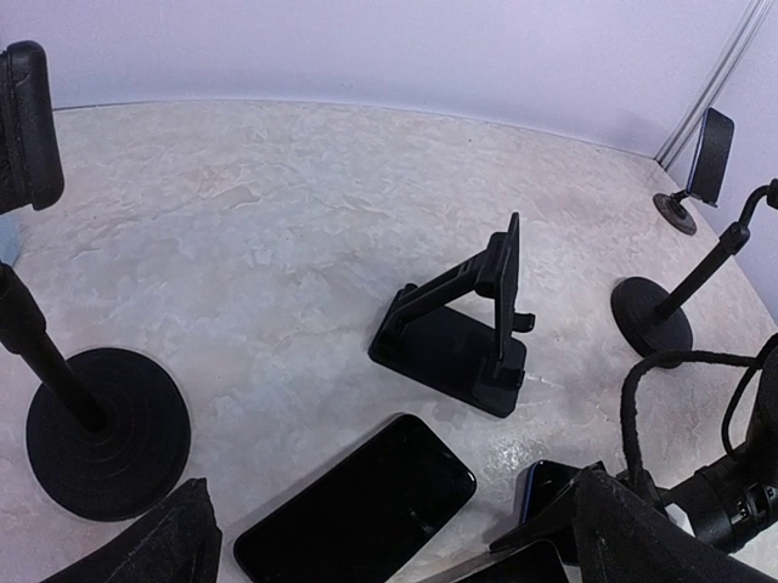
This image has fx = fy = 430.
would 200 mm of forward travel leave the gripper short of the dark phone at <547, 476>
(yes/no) No
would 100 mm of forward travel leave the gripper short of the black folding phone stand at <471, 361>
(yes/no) Yes
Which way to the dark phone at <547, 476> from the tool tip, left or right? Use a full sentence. Measured against the claw, the dark phone at <547, 476> lies right.
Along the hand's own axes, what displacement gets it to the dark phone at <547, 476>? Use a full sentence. Move 108 mm to the right, 143 mm down and 118 mm forward.
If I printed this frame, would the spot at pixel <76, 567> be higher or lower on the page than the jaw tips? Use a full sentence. In the frame, the spot at pixel <76, 567> appears lower than the jaw tips.
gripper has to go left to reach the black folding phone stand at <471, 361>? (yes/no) No
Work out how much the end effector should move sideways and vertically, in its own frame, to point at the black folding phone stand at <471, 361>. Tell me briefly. Go 60 mm to the right and 98 mm down.
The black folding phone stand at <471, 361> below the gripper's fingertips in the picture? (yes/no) No.
